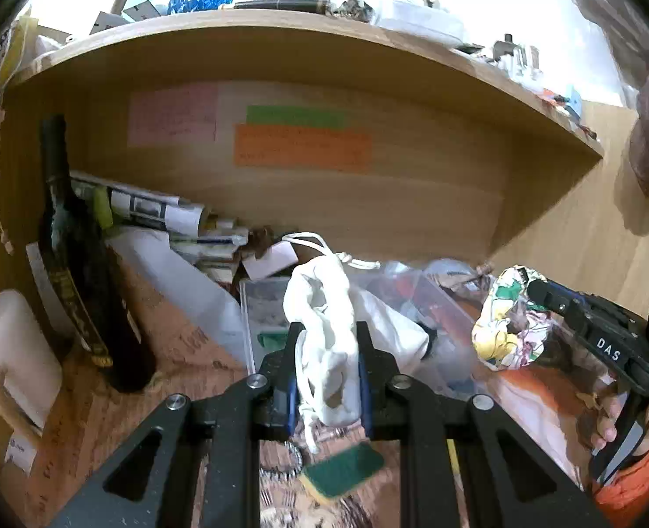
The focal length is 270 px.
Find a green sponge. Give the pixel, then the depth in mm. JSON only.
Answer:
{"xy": [343, 470], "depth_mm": 165}

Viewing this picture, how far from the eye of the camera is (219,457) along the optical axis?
4.5cm

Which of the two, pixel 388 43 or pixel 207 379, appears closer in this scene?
pixel 388 43

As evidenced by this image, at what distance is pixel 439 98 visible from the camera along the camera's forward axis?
0.285 meters

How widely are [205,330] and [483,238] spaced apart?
0.543 metres

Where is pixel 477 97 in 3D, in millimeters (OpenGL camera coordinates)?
(165, 181, -215)

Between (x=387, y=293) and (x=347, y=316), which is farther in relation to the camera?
(x=387, y=293)

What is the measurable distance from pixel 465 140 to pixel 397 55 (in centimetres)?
31.4

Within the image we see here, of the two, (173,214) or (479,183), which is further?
(479,183)

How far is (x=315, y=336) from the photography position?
102 millimetres

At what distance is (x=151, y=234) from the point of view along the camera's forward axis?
0.803ft

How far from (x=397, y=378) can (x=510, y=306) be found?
16.4 cm

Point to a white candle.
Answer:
[15,348]

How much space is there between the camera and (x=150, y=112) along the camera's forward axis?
0.932 ft

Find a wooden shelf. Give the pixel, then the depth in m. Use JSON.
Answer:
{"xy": [286, 37], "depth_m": 0.141}

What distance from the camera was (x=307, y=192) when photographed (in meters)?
0.398

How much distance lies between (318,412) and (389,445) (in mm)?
185

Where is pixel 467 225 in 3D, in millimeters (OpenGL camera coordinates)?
(284, 78, -480)

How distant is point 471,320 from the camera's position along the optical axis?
0.282m

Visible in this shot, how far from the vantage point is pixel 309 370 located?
0.299 feet

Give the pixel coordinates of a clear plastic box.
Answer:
(269, 313)

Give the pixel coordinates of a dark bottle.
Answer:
[76, 260]

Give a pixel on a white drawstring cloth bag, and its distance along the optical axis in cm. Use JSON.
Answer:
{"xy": [326, 313], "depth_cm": 11.8}
